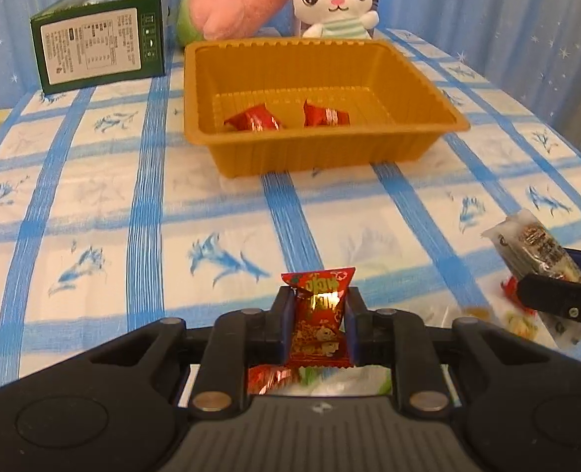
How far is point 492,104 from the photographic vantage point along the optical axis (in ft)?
1.644

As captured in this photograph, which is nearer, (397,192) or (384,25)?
(397,192)

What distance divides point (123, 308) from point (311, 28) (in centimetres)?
46.9

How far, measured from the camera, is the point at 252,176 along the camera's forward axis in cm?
35.0

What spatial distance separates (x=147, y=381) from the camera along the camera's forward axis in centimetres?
6.8

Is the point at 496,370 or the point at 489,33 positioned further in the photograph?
the point at 489,33

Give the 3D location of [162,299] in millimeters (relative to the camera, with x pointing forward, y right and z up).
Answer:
(255, -93, -46)

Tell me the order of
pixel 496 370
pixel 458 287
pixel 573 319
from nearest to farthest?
1. pixel 496 370
2. pixel 573 319
3. pixel 458 287

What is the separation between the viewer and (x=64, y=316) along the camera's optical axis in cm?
23.3

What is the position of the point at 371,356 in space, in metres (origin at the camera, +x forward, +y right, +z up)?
(0.098, 0.022, -0.034)

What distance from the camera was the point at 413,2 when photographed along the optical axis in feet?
2.377

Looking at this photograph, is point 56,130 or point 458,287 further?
point 56,130

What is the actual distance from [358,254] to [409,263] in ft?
0.138

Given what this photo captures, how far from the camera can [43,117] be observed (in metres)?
0.405

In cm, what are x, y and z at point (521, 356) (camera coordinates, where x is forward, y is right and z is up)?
(7.2, 5.4, -3.0)

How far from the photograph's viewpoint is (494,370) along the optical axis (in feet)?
0.216

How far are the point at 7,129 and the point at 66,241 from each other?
0.269 meters

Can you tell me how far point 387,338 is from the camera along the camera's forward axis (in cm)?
9.6

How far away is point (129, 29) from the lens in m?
0.426

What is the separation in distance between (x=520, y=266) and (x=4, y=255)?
392 mm

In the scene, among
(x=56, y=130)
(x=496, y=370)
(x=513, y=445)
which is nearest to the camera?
(x=513, y=445)

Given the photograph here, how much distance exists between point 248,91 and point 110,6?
0.789 ft

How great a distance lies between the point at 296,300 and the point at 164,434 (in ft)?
0.311
